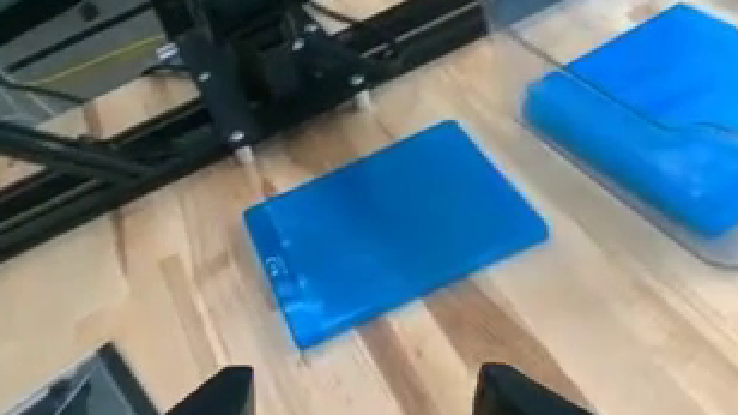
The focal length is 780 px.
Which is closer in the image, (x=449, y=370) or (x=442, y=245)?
(x=449, y=370)

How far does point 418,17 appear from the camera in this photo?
697 millimetres

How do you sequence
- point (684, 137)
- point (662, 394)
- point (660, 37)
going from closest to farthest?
point (662, 394)
point (684, 137)
point (660, 37)

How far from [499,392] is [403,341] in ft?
1.220

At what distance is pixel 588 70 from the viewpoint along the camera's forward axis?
0.562m

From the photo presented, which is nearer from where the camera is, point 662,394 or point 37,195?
point 662,394

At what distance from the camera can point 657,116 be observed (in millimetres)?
511

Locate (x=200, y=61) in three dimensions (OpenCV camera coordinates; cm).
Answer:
(-15.4, -13.1, 70.0)

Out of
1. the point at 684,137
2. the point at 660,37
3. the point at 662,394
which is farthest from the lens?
the point at 660,37

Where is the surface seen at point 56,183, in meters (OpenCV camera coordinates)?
(-0.264, -0.020, 0.632)

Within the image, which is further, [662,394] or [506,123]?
[506,123]

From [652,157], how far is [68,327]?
402 millimetres

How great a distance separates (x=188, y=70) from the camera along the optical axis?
0.734 meters

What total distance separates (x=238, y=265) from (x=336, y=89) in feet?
0.586

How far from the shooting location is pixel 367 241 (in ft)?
1.717

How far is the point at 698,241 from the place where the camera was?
0.472m

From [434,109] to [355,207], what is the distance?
0.121m

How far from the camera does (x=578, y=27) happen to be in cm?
65.7

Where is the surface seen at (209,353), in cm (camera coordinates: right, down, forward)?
(-10.3, 9.4, 48.9)

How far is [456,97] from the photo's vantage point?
0.628 metres

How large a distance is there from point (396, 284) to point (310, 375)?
7.9 cm

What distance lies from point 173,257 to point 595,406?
31.1cm

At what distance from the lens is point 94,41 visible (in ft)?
9.572
